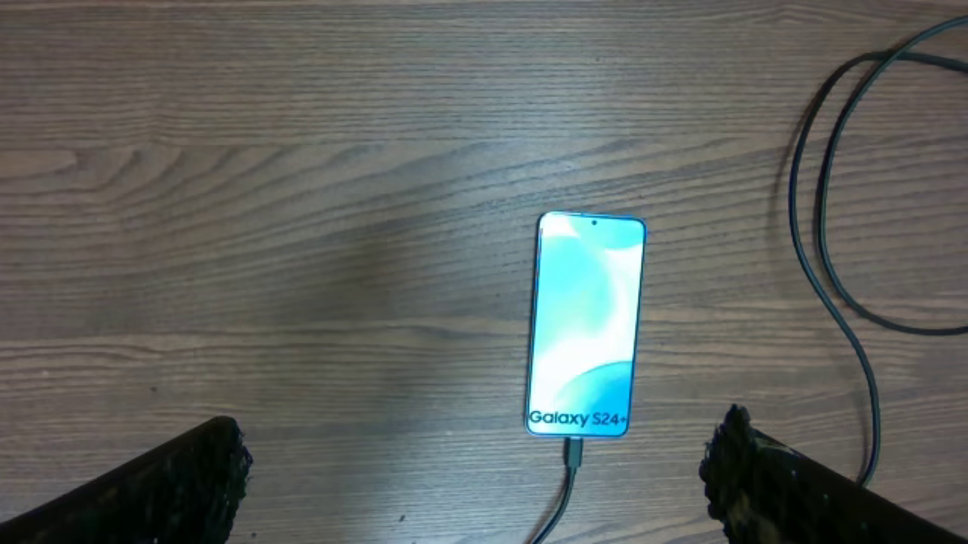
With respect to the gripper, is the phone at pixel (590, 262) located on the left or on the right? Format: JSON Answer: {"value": "right"}
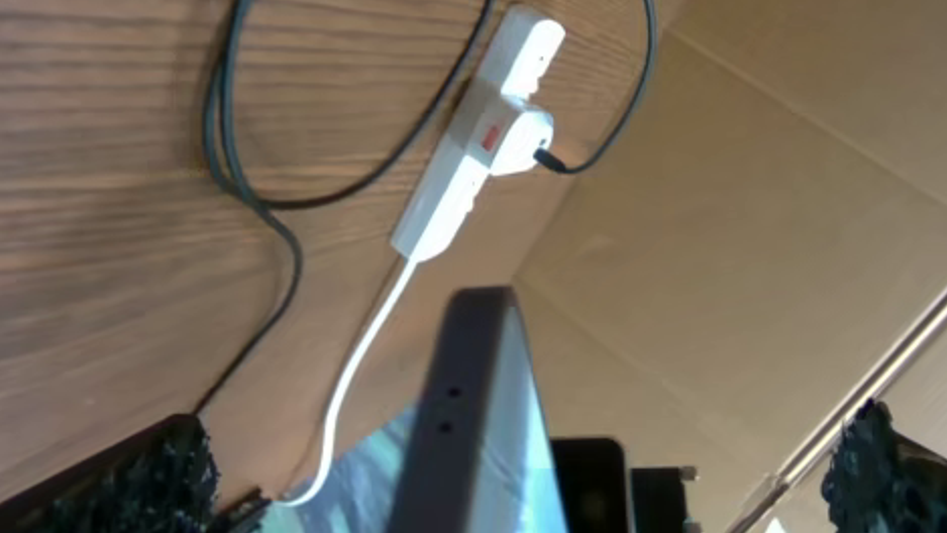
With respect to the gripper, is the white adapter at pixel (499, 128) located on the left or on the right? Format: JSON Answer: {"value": "left"}
